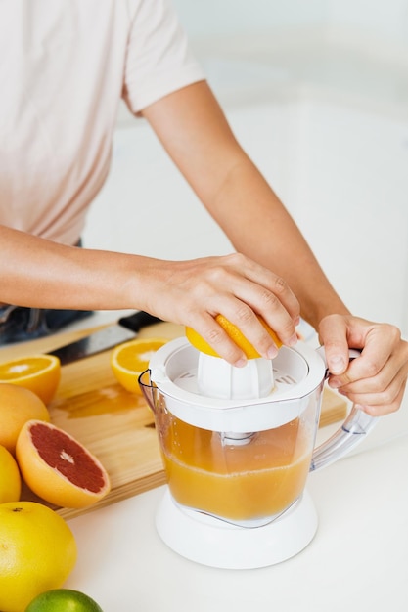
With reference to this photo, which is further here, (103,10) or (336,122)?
(336,122)

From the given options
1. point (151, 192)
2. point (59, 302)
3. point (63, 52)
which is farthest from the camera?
point (151, 192)

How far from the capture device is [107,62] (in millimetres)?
1423

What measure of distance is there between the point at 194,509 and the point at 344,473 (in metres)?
0.24

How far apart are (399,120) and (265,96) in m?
0.56

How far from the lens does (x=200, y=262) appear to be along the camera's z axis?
0.92 meters

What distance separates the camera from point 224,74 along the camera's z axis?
3039 mm

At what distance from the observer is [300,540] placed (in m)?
0.89

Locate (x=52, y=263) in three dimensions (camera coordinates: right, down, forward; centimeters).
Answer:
(-19, -5, 99)

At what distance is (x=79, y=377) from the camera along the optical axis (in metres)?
1.23

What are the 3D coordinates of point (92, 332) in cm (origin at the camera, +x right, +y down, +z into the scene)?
(-19, 5, 137)

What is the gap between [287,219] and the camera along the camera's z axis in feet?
4.15

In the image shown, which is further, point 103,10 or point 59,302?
point 103,10

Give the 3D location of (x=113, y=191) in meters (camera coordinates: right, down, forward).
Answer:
(-0.30, -0.38, 2.68)

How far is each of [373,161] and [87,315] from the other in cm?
148

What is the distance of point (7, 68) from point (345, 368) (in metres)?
0.77

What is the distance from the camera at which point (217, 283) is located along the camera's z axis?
874mm

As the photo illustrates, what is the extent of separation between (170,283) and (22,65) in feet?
1.99

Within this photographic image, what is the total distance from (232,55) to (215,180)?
6.19 feet

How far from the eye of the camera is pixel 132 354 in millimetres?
1218

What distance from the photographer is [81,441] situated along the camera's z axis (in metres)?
1.07

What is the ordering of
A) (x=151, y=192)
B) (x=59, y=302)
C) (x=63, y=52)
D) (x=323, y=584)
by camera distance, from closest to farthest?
(x=323, y=584) → (x=59, y=302) → (x=63, y=52) → (x=151, y=192)
